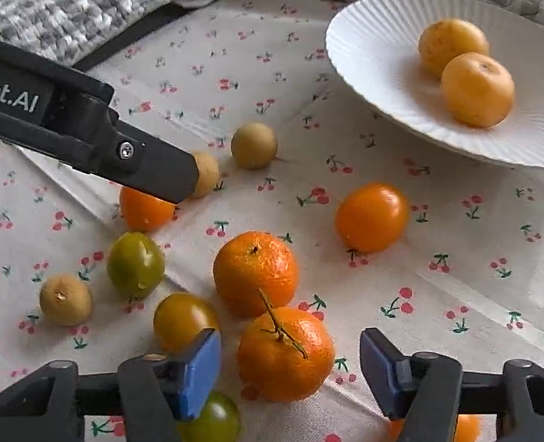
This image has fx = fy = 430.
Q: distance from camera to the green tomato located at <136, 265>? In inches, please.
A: 7.5 in
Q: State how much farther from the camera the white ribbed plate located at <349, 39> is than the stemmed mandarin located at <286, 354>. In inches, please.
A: 5.1 in
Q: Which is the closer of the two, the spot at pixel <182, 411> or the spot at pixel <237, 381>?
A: the spot at pixel <182, 411>
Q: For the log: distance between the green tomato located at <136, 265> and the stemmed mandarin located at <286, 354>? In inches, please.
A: 3.4 in
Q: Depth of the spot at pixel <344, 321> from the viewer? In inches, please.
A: 7.5 in
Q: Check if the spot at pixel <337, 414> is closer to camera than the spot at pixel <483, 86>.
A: yep
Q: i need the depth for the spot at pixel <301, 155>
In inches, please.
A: 10.1 in
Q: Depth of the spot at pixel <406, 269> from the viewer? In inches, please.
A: 8.0 in
